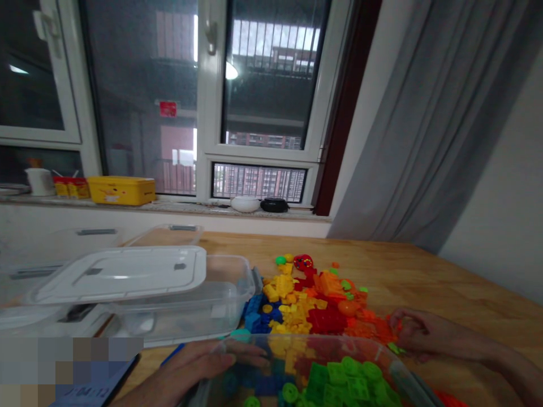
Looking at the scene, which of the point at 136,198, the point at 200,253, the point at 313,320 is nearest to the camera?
the point at 313,320

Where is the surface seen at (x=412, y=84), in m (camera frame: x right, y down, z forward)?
(0.510, -0.572, 0.670)

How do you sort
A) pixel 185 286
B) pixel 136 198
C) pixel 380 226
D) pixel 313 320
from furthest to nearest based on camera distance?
pixel 380 226, pixel 136 198, pixel 313 320, pixel 185 286

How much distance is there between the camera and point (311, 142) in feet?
2.97

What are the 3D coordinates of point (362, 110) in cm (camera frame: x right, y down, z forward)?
(37.2, -51.0, 75.4)

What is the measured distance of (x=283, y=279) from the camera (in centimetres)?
48.1

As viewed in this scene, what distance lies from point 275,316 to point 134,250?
0.36 m

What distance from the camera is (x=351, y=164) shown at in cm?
80.4

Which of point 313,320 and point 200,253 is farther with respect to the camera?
point 200,253

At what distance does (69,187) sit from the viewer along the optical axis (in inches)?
31.86

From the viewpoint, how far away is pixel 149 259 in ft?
1.24

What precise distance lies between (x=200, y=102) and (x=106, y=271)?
3.057 feet

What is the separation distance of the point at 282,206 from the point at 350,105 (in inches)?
24.73

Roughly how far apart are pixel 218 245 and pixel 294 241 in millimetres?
346

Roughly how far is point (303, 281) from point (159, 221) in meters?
0.59

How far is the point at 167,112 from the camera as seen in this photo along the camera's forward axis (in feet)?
2.78

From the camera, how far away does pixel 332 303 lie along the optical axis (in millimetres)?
426

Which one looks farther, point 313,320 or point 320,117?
point 320,117

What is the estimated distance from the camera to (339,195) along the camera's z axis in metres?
0.85

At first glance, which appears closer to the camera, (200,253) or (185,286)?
(185,286)

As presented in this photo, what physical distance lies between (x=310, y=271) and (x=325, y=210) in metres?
0.41

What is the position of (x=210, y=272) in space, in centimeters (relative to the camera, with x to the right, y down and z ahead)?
(-16.4, 24.6, 47.8)

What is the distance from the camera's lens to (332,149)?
2.674 feet
